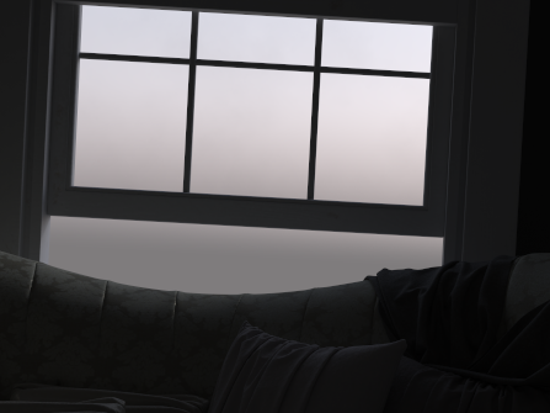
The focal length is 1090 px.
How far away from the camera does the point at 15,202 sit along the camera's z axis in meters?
3.78

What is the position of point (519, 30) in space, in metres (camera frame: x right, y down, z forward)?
(0.82, -0.59, 3.65)

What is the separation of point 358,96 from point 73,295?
1.21m

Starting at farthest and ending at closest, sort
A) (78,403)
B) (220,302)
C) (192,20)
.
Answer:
(192,20)
(220,302)
(78,403)

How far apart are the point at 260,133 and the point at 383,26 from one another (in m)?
0.56

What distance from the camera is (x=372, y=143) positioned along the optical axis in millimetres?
3784

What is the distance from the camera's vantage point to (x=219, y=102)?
3.84 meters

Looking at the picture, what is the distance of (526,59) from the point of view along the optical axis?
364cm

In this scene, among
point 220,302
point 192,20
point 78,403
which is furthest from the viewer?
point 192,20

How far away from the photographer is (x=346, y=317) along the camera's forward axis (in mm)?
3125

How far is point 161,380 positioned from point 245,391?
378 millimetres

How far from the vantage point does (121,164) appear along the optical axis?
12.7 feet

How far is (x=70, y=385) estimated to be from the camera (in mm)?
3131

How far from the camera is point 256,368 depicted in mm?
2870

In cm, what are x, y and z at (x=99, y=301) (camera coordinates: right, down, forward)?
(-51, 28, 325)

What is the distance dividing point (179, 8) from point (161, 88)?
10.9 inches

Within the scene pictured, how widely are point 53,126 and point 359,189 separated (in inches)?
42.0

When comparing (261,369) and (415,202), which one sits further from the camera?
(415,202)

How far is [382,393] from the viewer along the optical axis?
2739mm

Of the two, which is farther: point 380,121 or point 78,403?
point 380,121

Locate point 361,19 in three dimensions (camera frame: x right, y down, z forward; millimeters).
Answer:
(294, -631, 3745)

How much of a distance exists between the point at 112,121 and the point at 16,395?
1.17m

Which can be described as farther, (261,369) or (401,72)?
(401,72)
